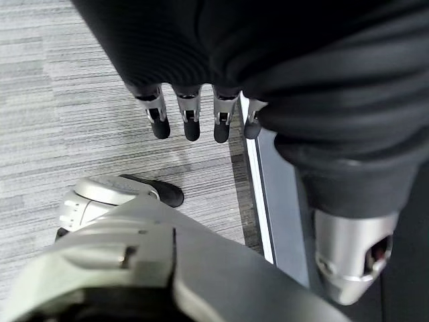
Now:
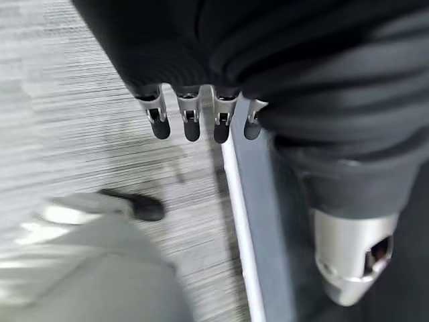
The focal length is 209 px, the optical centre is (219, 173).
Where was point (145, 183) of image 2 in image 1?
[164, 170]
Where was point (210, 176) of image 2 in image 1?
[228, 165]
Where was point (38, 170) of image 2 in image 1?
[60, 153]
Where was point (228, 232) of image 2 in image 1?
[244, 221]
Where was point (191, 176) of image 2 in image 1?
[208, 164]
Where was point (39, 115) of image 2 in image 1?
[59, 98]
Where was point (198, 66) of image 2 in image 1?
on the gripper
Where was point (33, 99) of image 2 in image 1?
[53, 82]
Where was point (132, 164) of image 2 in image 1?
[151, 150]
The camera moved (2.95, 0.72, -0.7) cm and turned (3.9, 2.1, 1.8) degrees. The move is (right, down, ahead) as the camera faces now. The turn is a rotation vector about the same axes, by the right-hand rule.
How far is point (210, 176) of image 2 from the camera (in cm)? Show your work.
In image 1: (228, 165)
Lens distortion: small
Without the rotation = (228, 165) rotated by (-3.9, -2.1, -1.8) degrees = (220, 179)
Parallax in x = 220 - 210 = 10 px
Pixels from centre = 220 - 219 = 1 px
Depth = (focal length * move right - pixels from centre * move ahead) / parallax = (209 * 2.95 - 1 * (-0.7)) / 10 = (616.55 - (-0.7)) / 10 = 617.25 / 10 = 61.7 cm
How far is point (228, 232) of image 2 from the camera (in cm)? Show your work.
In image 1: (244, 221)
Lens distortion: small
Without the rotation = (244, 221) rotated by (-3.9, -2.1, -1.8) degrees = (238, 235)
Parallax in x = 238 - 228 = 10 px
Pixels from centre = 238 - 219 = 19 px
Depth = (focal length * move right - pixels from centre * move ahead) / parallax = (209 * 2.95 - 19 * (-0.7)) / 10 = (616.55 - (-13.3)) / 10 = 629.85 / 10 = 63.0 cm
